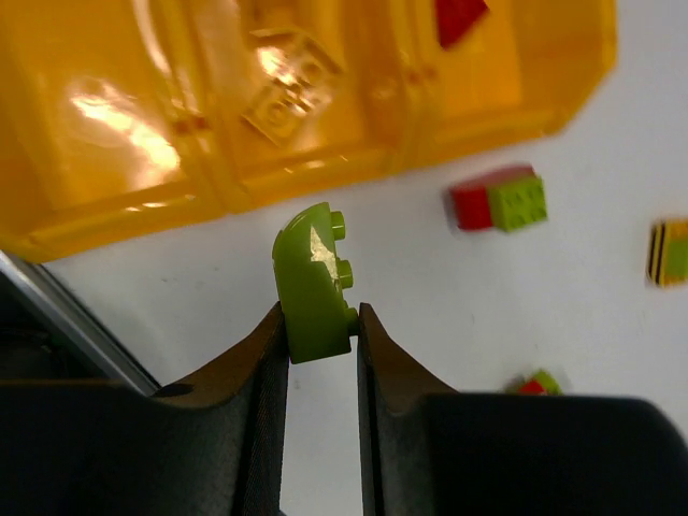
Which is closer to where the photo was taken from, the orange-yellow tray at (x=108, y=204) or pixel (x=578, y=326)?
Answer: orange-yellow tray at (x=108, y=204)
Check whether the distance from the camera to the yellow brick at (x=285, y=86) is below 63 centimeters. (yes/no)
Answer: Yes
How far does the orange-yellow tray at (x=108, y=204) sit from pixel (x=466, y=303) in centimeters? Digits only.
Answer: 28.0
